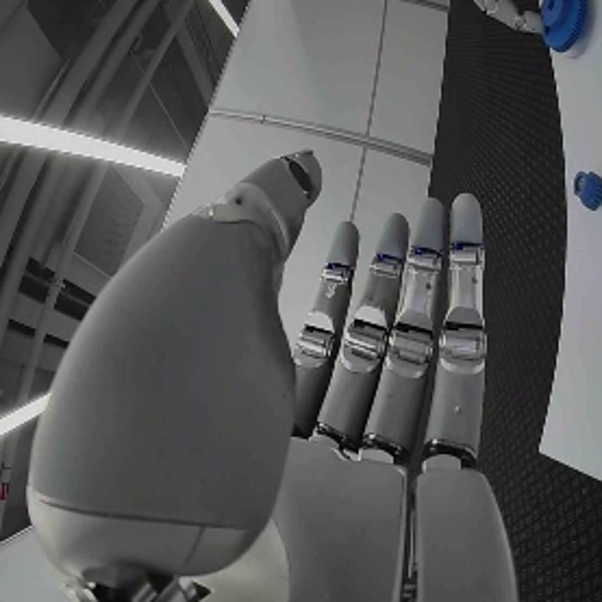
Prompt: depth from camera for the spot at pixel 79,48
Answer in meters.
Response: 1.58 metres.

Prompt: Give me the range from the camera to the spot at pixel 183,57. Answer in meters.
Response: 2.60 metres.

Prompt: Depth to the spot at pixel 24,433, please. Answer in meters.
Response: 1.73 metres.

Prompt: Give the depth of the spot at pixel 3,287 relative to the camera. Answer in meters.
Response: 1.31 metres.

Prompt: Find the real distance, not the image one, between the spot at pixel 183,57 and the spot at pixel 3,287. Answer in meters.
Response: 2.62 metres.

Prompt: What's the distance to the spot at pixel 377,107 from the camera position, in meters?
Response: 1.29 metres.

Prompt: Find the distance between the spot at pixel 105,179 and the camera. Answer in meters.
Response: 2.17 metres.

